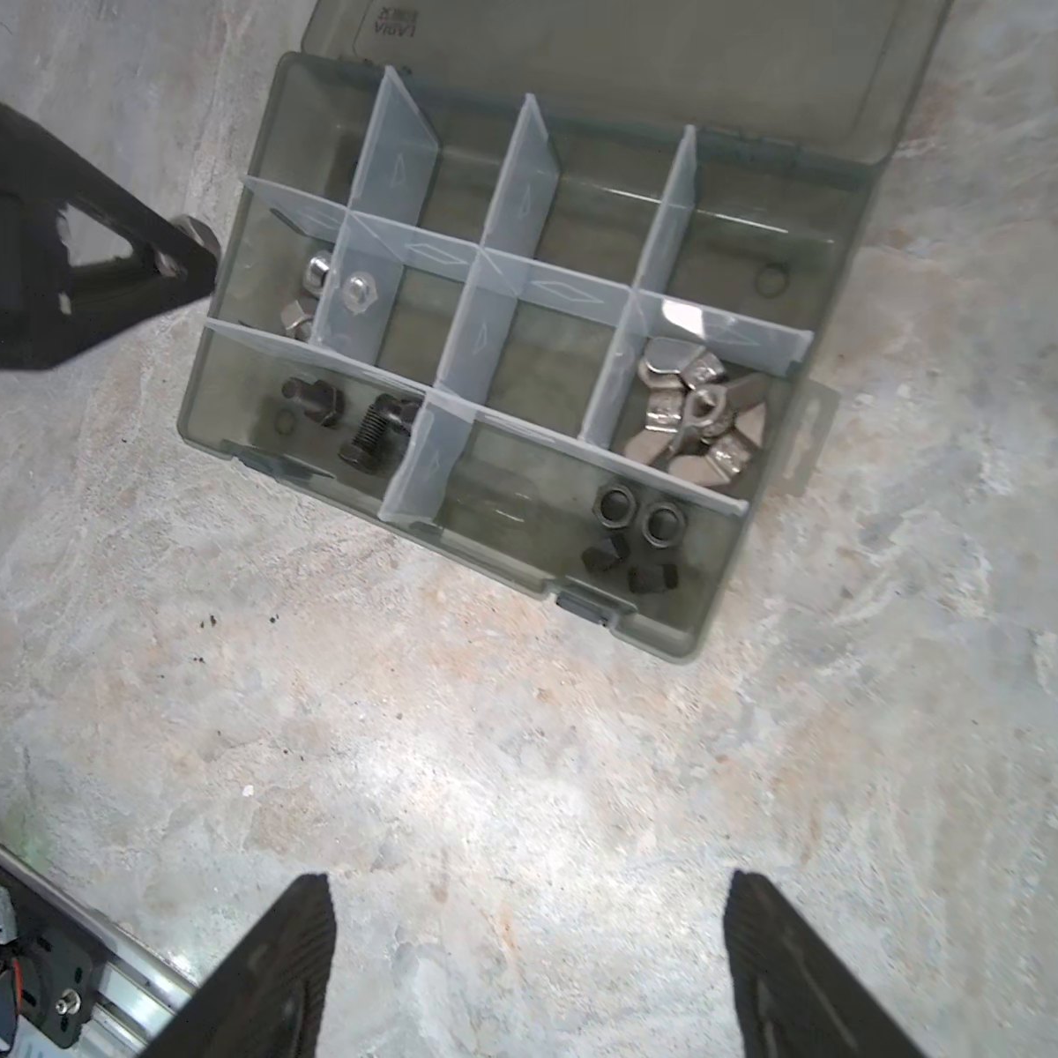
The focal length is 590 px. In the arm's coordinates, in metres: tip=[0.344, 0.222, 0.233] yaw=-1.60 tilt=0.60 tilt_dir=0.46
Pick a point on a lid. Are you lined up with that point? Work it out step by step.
Lid: pixel (805, 71)
Where the gripper would land, going straight down: (649, 699)
Error right in the picture ≈ 0.078 m
Error up in the picture ≈ 0.278 m
Picture right, in the arm's axes = (cos(yaw), sin(yaw)) = (cos(-1.60), sin(-1.60)) = (-0.029, -1.000)
Picture up, in the arm's axes = (-sin(yaw), cos(yaw)) = (1.000, -0.029)
Move = error right × picture right + error up × picture up = 0.078 × (-0.029, -1.000) + 0.278 × (1.000, -0.029) = (0.276, -0.086) m
Target = tip + move = (0.344, 0.222) + (0.276, -0.086) = (0.620, 0.136) m
Distance to move = √(0.276² + (-0.086)²) = 0.289 m
Lined up (within 0.02 m)? 0.289 ≥ 0.02, so no
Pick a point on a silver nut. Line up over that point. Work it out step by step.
Silver nut: pixel (358, 292)
Where the gripper would land, going straight down: (649, 699)
Error right in the picture ≈ -0.143 m
Error up in the picture ≈ 0.199 m
Picture right, in the arm's axes = (cos(yaw), sin(yaw)) = (cos(-1.60), sin(-1.60)) = (-0.029, -1.000)
Picture up, in the arm's axes = (-sin(yaw), cos(yaw)) = (1.000, -0.029)
Move = error right × picture right + error up × picture up = -0.143 × (-0.029, -1.000) + 0.199 × (1.000, -0.029) = (0.203, 0.137) m
Target = tip + move = (0.344, 0.222) + (0.203, 0.137) = (0.547, 0.359) m
Distance to move = √(0.203² + 0.137²) = 0.245 m
Already lined up (within 0.02 m)? 0.245 ≥ 0.02, so no
